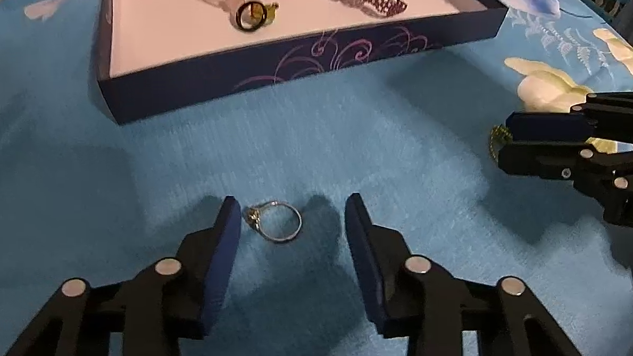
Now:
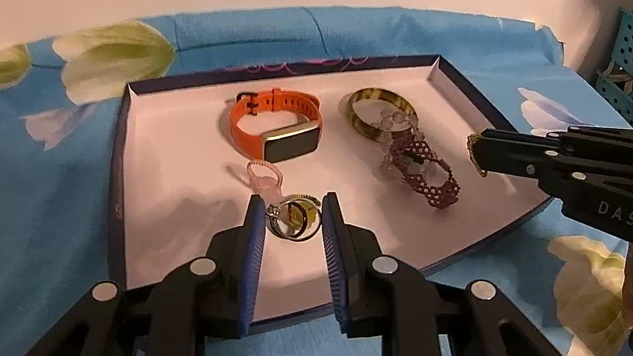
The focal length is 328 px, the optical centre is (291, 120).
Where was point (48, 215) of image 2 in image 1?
[44, 56]
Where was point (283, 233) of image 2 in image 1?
[248, 28]
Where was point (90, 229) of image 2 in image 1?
[81, 54]
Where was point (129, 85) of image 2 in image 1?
out of view
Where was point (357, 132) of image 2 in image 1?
out of view
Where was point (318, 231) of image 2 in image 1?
[278, 28]
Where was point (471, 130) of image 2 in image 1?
out of view
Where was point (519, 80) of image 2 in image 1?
out of view
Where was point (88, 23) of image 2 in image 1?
out of view
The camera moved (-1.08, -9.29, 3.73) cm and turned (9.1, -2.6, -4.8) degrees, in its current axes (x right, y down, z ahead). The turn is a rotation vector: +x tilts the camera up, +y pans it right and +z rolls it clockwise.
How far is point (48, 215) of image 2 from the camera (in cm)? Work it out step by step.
Same point in image 1: (44, 56)
Lens distortion: too large to triangulate
Estimated depth ~ 16.3 cm
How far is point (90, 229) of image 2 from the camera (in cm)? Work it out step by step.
Same point in image 1: (81, 54)
Lens distortion: too large to triangulate
Estimated depth ~ 16.4 cm
